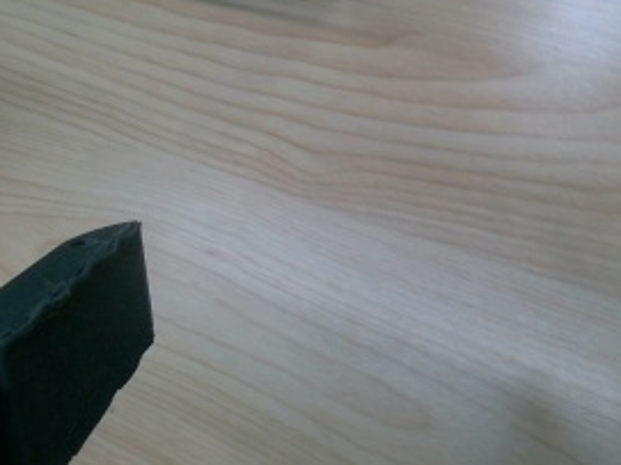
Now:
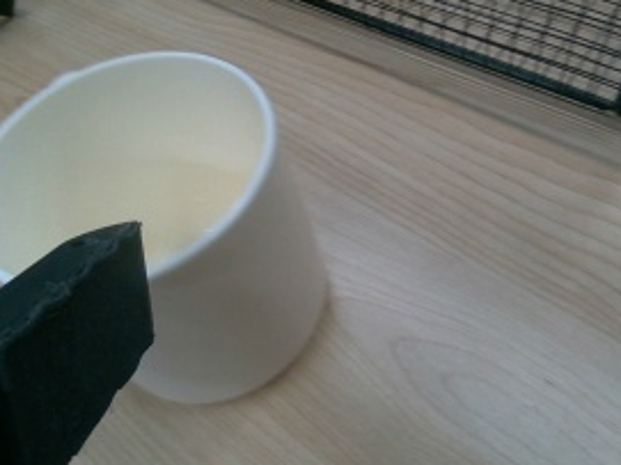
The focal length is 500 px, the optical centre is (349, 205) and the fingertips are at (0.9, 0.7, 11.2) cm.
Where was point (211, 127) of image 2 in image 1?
out of view
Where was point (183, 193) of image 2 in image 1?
out of view
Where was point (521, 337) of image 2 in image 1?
[186, 213]
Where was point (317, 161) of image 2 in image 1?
out of view
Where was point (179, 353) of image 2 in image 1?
out of view
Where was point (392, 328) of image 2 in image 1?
[41, 233]
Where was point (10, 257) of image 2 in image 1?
out of view
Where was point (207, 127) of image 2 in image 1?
out of view
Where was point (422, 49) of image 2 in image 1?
out of view
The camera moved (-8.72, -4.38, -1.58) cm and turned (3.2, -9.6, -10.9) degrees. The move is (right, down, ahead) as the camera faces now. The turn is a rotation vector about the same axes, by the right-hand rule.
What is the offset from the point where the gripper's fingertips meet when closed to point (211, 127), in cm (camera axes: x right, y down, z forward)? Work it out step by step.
Match in image 1: out of view, so can't triangulate
Depth ~ 16.6 cm
Right of the camera = (x - centre x) * depth / focal length = (211 - 349) * 16.6 / 500 = -4.6 cm
Down from the camera = (y - centre y) * depth / focal length = (127 - 205) * 16.6 / 500 = -2.6 cm
From the fingertips = (right, down, depth) - fingertips = (-4.6, -2.6, 16.6) - (0.9, 0.7, 11.2) = (-5.5, -3.3, 5.4) cm
Between the fingers? no
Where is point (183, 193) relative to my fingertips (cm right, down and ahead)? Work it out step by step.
Match in image 1: out of view, so can't triangulate
Depth ~ 19.4 cm
Right of the camera = (x - centre x) * depth / focal length = (183 - 349) * 19.4 / 500 = -6.4 cm
Down from the camera = (y - centre y) * depth / focal length = (193 - 205) * 19.4 / 500 = -0.5 cm
From the fingertips = (right, down, depth) - fingertips = (-6.4, -0.5, 19.4) - (0.9, 0.7, 11.2) = (-7.3, -1.2, 8.2) cm
Between the fingers? no
